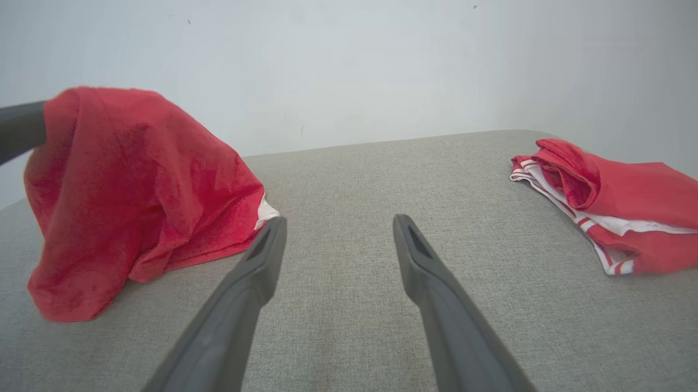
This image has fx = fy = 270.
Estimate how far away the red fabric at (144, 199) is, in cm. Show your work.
Physical size ≈ 15.6 cm
Opposite edges: (141, 90), (147, 281)
Apparent size = √((147 - 141)² + (281 - 90)²) = 191 px
Distance from the camera = focal length · physical size / apparent size = 270 · 15.6 / 191 = 22.1 cm
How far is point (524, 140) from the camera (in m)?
0.427
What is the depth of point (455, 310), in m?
0.070
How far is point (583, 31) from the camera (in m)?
0.511
